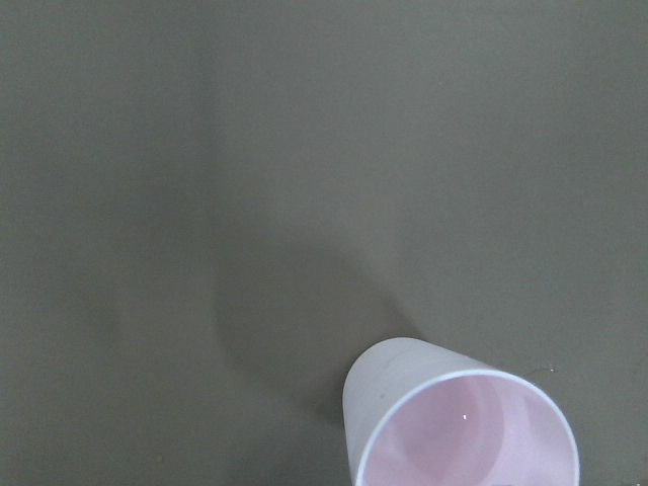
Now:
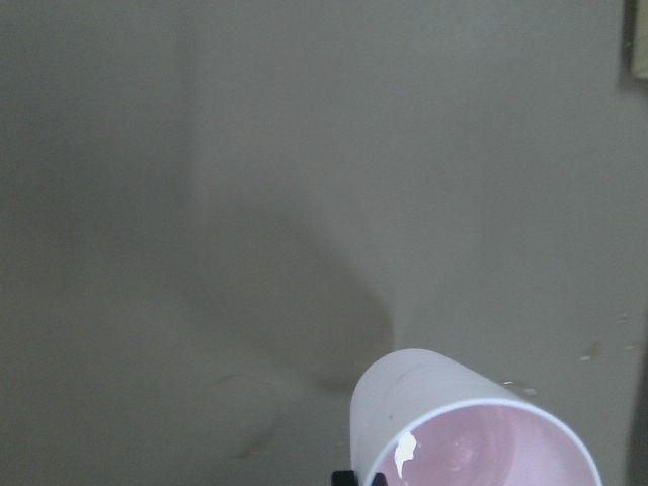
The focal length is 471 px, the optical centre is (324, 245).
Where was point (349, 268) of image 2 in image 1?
[466, 239]
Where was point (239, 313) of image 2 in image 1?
[360, 288]
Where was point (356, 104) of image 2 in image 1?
[469, 72]
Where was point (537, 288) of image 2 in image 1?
out of view
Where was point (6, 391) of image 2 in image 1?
[138, 373]
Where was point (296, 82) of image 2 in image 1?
[408, 52]
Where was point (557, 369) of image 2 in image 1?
out of view
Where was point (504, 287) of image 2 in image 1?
[620, 253]
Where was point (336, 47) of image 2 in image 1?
[447, 15]
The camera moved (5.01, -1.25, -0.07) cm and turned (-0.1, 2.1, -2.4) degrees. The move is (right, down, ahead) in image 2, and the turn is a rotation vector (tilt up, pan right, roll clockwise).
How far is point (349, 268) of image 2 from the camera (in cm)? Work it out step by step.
In image 1: (466, 239)
Lens distortion: small
Without the rotation = (466, 239) rotated by (0.1, -2.1, 2.4) degrees = (448, 244)
Disparity in x = 448 - 349 = 99 px
Pixels from centre = 448 - 324 = 124 px
Depth = (focal length × move right - pixels from centre × move ahead) / disparity = (471 × 5.01 - 124 × (-0.07)) / 99 = (2359.71 - (-8.68)) / 99 = 2368.39 / 99 = 23.9 cm
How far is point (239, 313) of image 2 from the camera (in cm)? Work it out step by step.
In image 1: (360, 288)
Lens distortion: small
Without the rotation = (360, 288) rotated by (0.1, -2.1, 2.4) degrees = (341, 288)
Disparity in x = 341 - 239 = 102 px
Pixels from centre = 341 - 324 = 17 px
Depth = (focal length × move right - pixels from centre × move ahead) / disparity = (471 × 5.01 - 17 × (-0.07)) / 102 = (2359.71 - (-1.19)) / 102 = 2360.9 / 102 = 23.1 cm
